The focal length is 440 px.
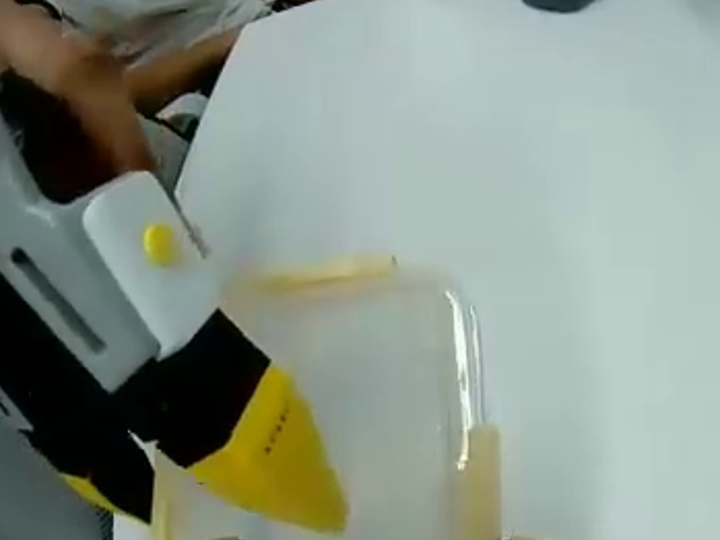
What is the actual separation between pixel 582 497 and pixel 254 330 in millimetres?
190

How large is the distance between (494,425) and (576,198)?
0.440ft

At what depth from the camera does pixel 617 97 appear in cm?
25.1

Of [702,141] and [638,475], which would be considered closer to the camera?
[638,475]

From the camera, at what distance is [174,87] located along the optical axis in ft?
1.85

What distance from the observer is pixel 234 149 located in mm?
331

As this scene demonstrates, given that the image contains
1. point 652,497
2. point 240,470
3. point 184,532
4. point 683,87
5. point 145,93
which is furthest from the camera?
point 145,93

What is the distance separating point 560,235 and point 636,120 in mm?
119

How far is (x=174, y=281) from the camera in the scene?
0.237ft

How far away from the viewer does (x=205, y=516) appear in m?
0.19

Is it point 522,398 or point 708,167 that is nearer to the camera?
point 522,398

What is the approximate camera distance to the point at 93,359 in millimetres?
70

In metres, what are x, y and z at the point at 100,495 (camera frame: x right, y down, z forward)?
(-0.089, 0.073, 0.113)

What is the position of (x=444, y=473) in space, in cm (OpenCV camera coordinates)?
(3.8, 8.9, 17.4)

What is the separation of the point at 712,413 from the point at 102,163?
24.6cm

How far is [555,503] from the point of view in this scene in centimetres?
15.2

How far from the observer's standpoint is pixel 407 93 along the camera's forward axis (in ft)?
0.99
